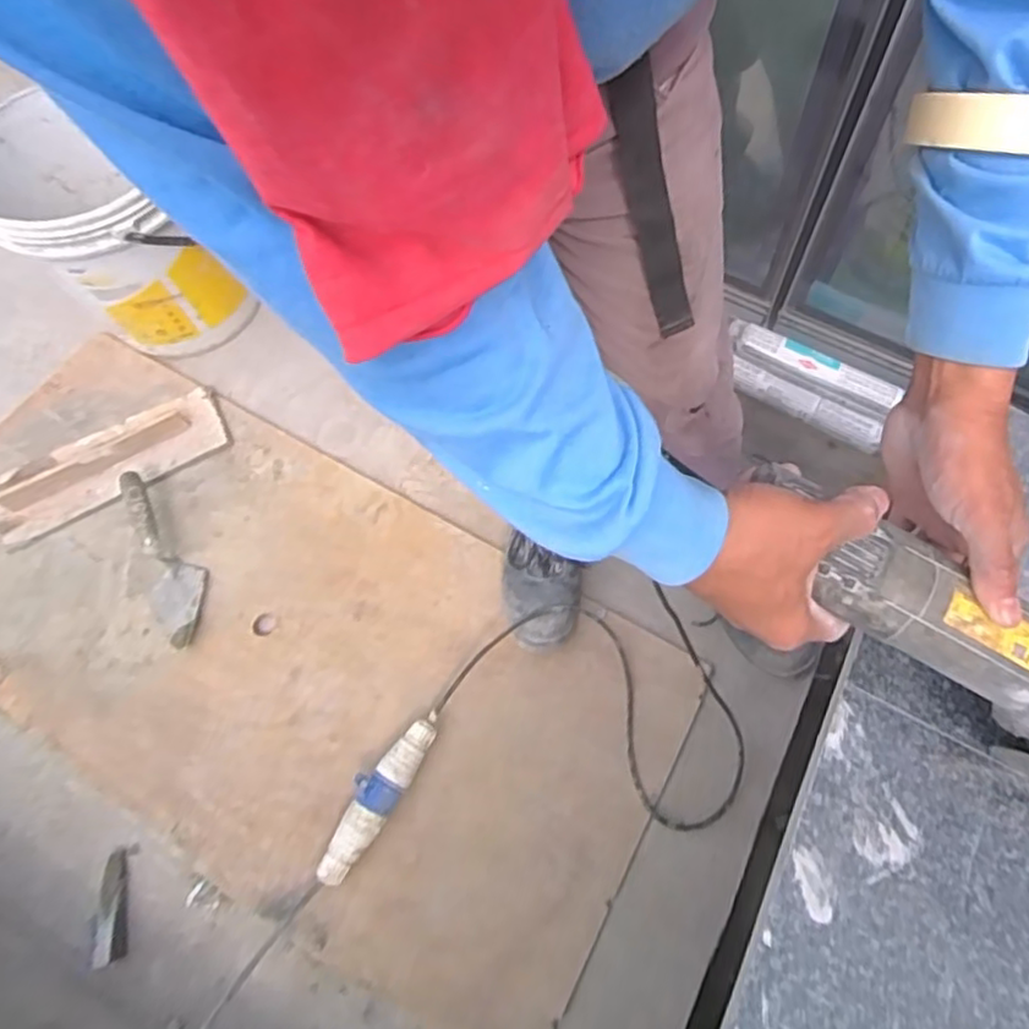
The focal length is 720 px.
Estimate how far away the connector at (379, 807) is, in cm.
93.2
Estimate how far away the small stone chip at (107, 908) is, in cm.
87.9
